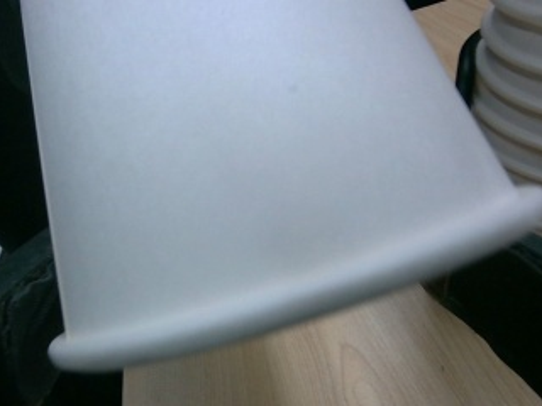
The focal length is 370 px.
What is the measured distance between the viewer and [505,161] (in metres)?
0.148

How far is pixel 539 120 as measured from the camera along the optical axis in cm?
13.1

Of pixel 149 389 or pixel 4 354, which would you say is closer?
pixel 4 354

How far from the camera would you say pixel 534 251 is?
0.067 meters

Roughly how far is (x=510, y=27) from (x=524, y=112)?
0.094ft

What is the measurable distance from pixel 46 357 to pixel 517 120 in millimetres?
159

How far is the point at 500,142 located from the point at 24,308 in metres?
0.162

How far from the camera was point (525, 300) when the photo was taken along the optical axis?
67mm

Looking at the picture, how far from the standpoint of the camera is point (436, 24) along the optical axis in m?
0.481

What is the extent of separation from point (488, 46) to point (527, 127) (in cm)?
3.4

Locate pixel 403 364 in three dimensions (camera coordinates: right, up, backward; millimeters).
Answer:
(69, -85, -198)

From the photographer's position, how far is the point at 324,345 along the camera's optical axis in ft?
0.692

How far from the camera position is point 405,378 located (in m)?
0.193

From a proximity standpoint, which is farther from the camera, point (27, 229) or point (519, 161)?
point (27, 229)

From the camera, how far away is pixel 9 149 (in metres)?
0.337

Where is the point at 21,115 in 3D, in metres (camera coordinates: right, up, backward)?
(-0.231, 0.081, -0.322)

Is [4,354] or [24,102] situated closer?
[4,354]

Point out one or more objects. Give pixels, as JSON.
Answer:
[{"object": "cup wall", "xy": [258, 170]}]
